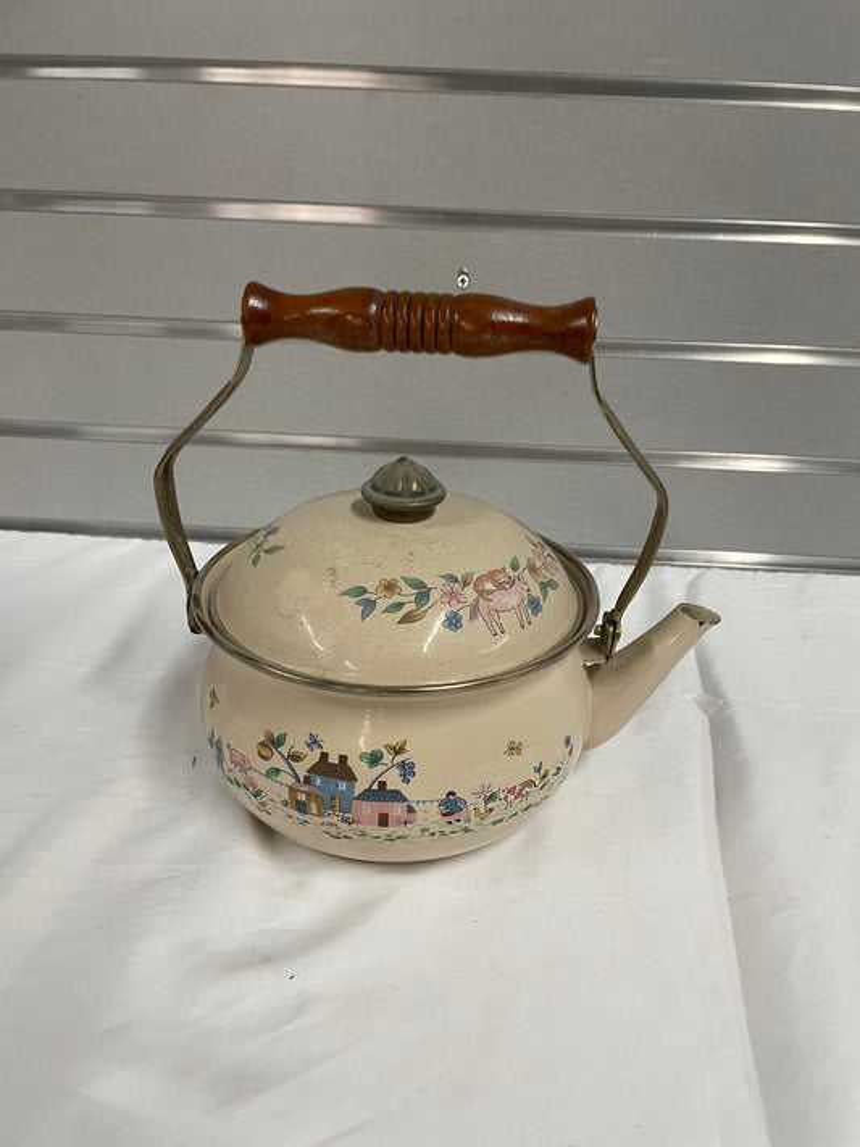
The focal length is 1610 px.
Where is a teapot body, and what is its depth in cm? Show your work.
Location: (392, 755)
Edge pixels: (212, 755), (580, 752)
Span in pixels = √((580 − 212)² + (755 − 752)²) = 368 px
True span ≈ 16.0 cm
Depth = focal length × true span ÷ span in pixels = 1610 × 16.0 ÷ 368 = 70.0 cm
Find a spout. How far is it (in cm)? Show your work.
Location: (641, 668)
Edge pixels: (584, 746), (701, 605)
Span in pixels = √((701 − 584)² + (746 − 605)²) = 183 px
True span ≈ 8.7 cm
Depth = focal length × true span ÷ span in pixels = 1610 × 8.7 ÷ 183 = 76.5 cm
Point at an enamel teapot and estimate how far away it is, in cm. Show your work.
Location: (412, 617)
Edge pixels: (407, 859), (412, 297)
Span in pixels = √((412 − 407)² + (859 − 297)²) = 562 px
True span ≈ 24.5 cm
Depth = focal length × true span ÷ span in pixels = 1610 × 24.5 ÷ 562 = 70.2 cm
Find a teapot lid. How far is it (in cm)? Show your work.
Location: (394, 591)
Edge pixels: (194, 591), (594, 591)
Span in pixels = 594 − 194 = 400 px
True span ≈ 17.4 cm
Depth = focal length × true span ÷ span in pixels = 1610 × 17.4 ÷ 400 = 70.0 cm
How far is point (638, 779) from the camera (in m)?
0.822
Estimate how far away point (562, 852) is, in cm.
76.6
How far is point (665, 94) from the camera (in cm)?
97.0
